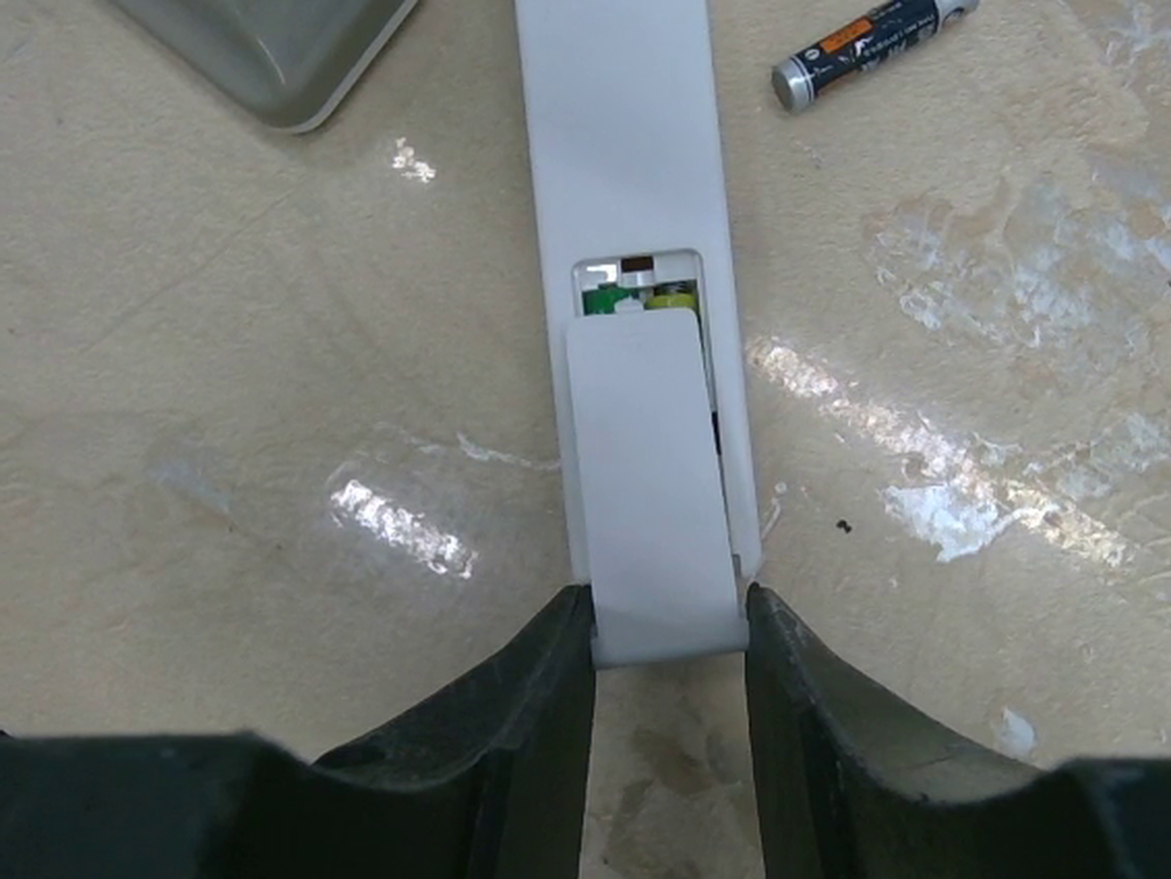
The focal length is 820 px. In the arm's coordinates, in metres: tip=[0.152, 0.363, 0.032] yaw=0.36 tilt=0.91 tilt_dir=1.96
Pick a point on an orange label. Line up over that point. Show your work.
Orange label: pixel (845, 36)
Spot straight below the gripper: (670, 606)
Error right in the image ≈ 0.033 m
Error up in the image ≈ 0.110 m
Image right, in the arm's axes = (cos(yaw), sin(yaw)) = (cos(0.36), sin(0.36)) = (0.936, 0.352)
Image up, in the arm's axes = (-sin(yaw), cos(yaw)) = (-0.352, 0.936)
Move = error right × image right + error up × image up = 0.033 × (0.936, 0.352) + 0.110 × (-0.352, 0.936) = (-0.008, 0.115) m
Target = tip + move = (0.152, 0.363) + (-0.008, 0.115) = (0.144, 0.478) m
Length of the move = √((-0.008)² + 0.115²) = 0.115 m
Lined up before the move (within 0.02 m)? 0.115 ≥ 0.02, so no
